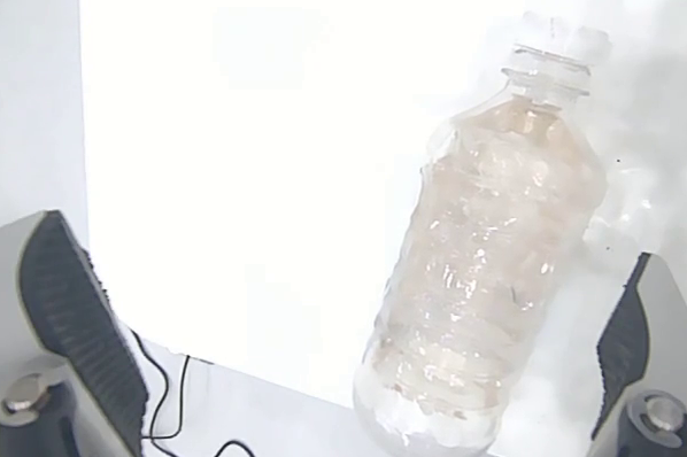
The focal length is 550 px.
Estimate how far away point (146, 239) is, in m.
0.314
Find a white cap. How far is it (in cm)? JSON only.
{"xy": [552, 36], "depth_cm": 21.8}
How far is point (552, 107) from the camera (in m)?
0.227
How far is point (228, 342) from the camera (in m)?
0.321
